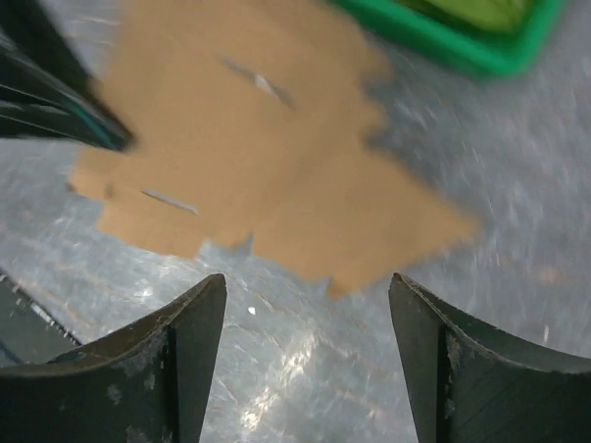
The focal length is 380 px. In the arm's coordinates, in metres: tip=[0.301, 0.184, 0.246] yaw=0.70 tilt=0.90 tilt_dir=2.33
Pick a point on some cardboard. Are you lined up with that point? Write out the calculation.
Cardboard: pixel (242, 100)
Where the gripper would land if lowered straight down: (323, 261)
Error right in the picture: about -0.035 m
Error up in the picture: about 0.089 m
Picture right, in the arm's axes = (cos(yaw), sin(yaw)) = (cos(0.70), sin(0.70)) = (0.765, 0.644)
Picture up, in the arm's axes = (-sin(yaw), cos(yaw)) = (-0.644, 0.765)
Move = error right * picture right + error up * picture up = -0.035 * (0.765, 0.644) + 0.089 * (-0.644, 0.765) = (-0.084, 0.046) m
Goal = tip + move = (0.301, 0.184) + (-0.084, 0.046) = (0.217, 0.230) m
Distance to move = sqrt((-0.084)^2 + 0.046^2) = 0.096 m
Lined up (within 0.02 m)? 0.096 >= 0.02, so no
